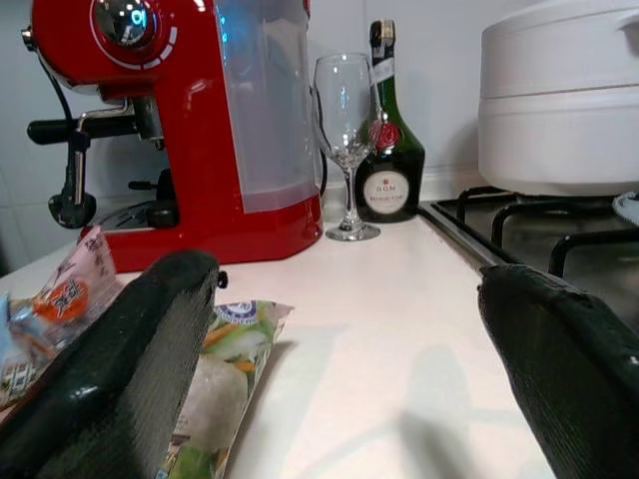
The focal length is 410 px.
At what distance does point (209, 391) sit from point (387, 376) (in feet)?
0.317

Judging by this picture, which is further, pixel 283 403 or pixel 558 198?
pixel 558 198

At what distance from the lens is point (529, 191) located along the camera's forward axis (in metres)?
0.395

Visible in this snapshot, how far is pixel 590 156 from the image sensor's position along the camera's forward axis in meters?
0.355

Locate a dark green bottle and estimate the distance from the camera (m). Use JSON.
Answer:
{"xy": [388, 150], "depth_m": 0.487}

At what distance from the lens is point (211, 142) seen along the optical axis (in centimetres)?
37.9

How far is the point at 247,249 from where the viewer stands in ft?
1.338

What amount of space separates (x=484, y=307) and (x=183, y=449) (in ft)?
0.353

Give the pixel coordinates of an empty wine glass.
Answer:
(345, 139)

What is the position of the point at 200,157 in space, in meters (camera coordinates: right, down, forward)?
(-0.112, -0.073, 0.383)

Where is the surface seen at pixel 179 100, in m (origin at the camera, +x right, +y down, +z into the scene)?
(-0.128, -0.123, 0.370)

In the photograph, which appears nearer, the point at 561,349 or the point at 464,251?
the point at 561,349

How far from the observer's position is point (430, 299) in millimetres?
293

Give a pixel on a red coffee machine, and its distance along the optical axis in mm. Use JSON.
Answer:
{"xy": [191, 119], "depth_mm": 374}

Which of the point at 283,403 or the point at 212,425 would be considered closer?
the point at 212,425

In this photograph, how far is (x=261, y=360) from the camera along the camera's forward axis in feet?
0.598

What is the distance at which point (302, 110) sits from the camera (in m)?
0.410

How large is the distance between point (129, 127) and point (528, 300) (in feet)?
1.523

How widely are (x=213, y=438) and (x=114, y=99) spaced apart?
36.5cm

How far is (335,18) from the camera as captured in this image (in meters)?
0.544
